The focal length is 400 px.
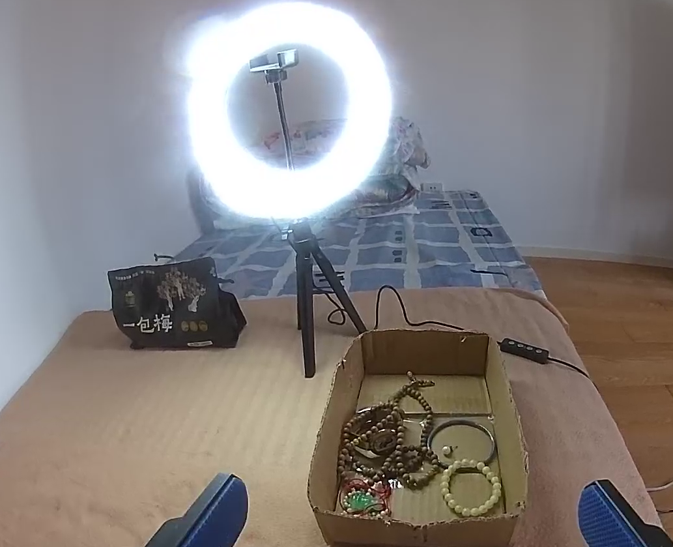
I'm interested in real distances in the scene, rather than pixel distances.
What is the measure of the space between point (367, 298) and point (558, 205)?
1.349 m

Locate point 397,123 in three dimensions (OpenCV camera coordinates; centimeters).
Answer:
(17.4, -48.9, 122.2)

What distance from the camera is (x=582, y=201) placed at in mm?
1579

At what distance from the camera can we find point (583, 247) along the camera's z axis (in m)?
1.658

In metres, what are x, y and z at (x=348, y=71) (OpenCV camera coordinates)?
(0.004, -0.228, 0.409)

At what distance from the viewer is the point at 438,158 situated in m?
1.655

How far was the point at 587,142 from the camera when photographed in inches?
58.03

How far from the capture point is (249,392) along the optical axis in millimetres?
505

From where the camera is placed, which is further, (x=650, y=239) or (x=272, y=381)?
(x=650, y=239)

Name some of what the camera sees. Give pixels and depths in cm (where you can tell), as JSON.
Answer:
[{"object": "cardboard tray", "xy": [419, 529], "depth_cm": 23.4}, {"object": "tangled brown bead strands", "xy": [382, 437]}, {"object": "pale bead bracelet", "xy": [471, 486]}]

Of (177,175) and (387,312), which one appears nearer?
(387,312)

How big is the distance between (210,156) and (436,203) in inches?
43.57

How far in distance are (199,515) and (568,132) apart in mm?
1874

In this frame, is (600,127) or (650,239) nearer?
(600,127)

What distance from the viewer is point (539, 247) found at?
5.607 feet

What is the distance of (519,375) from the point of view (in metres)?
0.466

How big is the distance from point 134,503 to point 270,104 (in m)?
1.600

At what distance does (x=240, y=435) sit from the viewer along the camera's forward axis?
431 millimetres
